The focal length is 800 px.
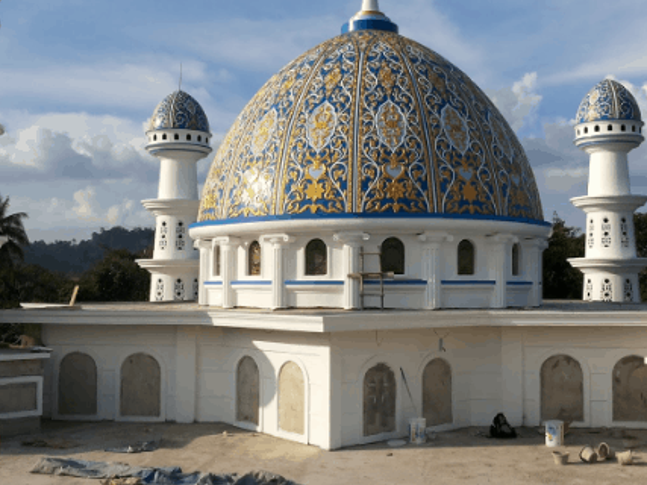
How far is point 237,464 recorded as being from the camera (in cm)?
1695

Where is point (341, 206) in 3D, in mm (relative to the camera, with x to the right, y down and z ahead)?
(467, -911, 20324)

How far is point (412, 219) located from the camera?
20115 mm

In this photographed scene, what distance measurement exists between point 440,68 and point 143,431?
12.8 metres

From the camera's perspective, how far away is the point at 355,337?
61.1 feet

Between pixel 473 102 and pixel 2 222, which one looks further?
pixel 2 222

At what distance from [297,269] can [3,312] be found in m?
8.21

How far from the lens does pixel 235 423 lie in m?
21.1

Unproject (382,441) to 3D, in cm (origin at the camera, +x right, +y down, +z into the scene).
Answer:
(139, 466, 1894)

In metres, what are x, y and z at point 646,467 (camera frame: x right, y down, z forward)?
(6.49, 4.52, 16.03)

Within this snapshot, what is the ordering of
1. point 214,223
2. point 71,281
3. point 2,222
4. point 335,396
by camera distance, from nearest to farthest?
point 335,396, point 214,223, point 2,222, point 71,281

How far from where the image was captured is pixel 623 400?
2021 cm

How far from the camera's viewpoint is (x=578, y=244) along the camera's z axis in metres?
53.7

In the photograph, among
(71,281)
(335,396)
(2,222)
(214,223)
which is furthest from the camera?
(71,281)

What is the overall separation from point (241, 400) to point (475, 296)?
665cm

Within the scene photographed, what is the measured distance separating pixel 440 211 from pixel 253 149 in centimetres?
559

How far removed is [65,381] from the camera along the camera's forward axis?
22.8 m

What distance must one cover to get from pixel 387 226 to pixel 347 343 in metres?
3.36

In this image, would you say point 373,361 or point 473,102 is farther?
point 473,102

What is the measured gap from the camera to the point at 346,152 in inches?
820

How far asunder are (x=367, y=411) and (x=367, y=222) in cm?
462

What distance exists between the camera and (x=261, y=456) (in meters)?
17.7
